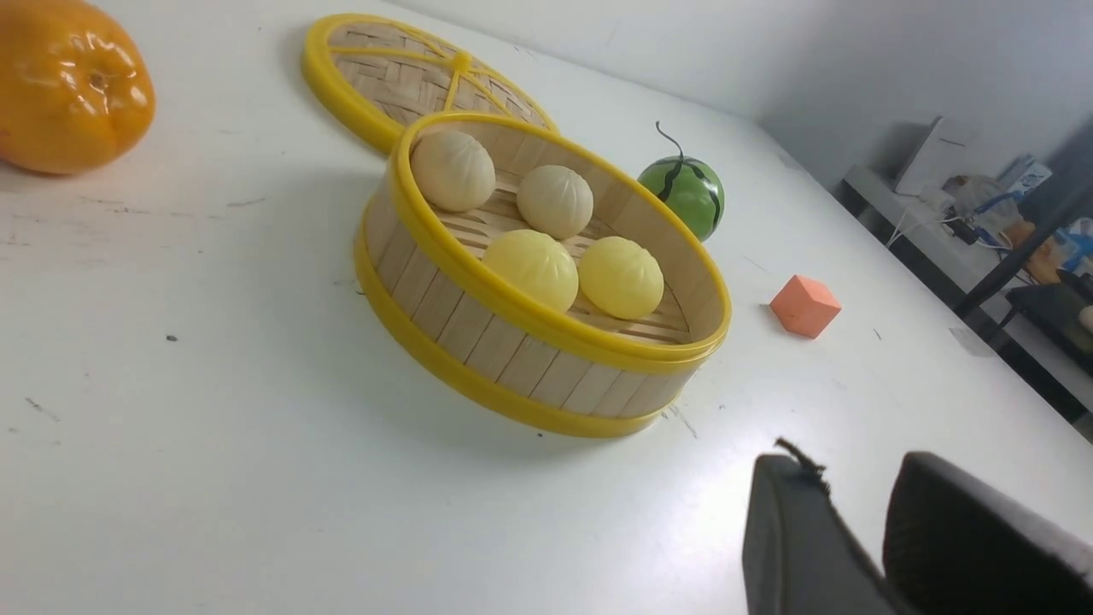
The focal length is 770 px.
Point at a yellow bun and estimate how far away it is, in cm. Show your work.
Position in the image: (620, 270)
Edge pixels: (590, 246), (654, 310)
Apparent size = sqrt((654 - 590)^2 + (310 - 246)^2) = 91 px
Physical size ≈ 5.4 cm
Distance = focal length * physical size / apparent size = 770 * 5.4 / 91 = 45.7 cm
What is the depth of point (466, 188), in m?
0.451
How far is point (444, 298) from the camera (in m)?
0.373
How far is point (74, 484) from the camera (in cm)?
26.1
